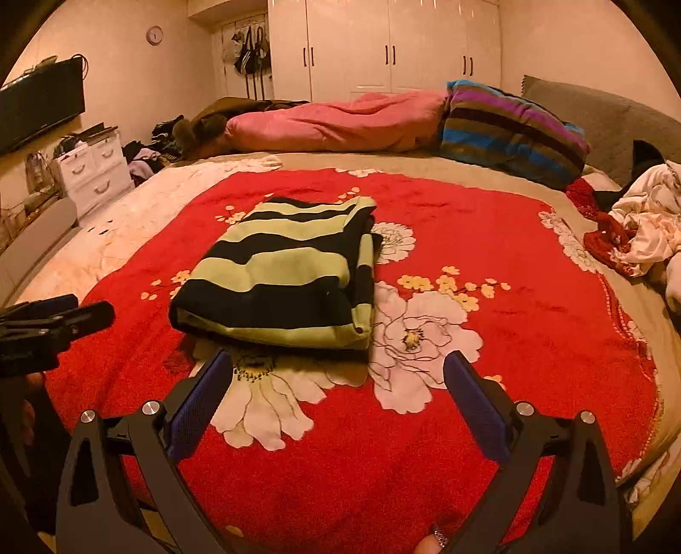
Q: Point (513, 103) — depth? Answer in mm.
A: 630
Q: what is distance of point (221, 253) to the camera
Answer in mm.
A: 276
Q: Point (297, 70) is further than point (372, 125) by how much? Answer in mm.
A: 1187
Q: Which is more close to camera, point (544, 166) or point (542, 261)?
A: point (542, 261)
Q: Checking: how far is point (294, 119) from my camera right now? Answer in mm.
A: 861
